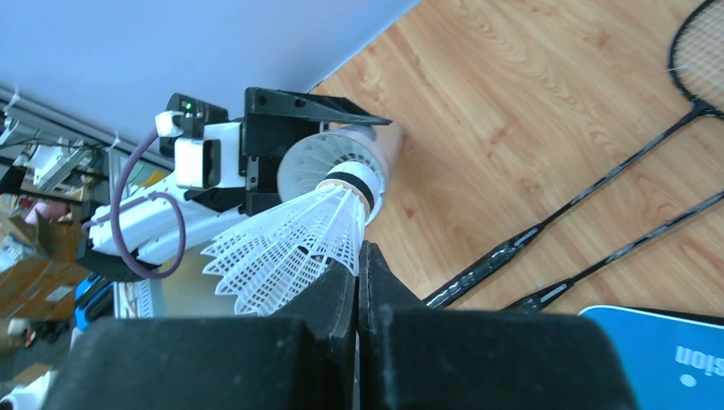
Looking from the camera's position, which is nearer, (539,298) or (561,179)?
(539,298)

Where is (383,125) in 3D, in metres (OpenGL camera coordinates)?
(0.023, 0.071, -0.335)

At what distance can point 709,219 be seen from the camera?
38.3cm

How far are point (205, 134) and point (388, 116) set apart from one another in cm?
37.4

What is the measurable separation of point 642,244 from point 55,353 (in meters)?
3.179

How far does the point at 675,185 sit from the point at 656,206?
3.0 cm

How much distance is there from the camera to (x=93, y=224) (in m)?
0.503

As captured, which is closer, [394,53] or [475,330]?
[475,330]

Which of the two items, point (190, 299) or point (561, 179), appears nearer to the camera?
point (561, 179)

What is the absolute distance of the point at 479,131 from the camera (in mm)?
538

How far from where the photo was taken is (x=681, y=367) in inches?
13.59

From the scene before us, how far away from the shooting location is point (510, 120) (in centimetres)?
52.0

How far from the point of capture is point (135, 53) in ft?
2.000

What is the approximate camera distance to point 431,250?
52.1 centimetres

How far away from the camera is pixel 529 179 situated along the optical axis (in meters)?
0.484

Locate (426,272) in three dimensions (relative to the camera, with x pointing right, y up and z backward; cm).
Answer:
(9.6, -9.8, -51.5)

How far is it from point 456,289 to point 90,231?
0.505 meters
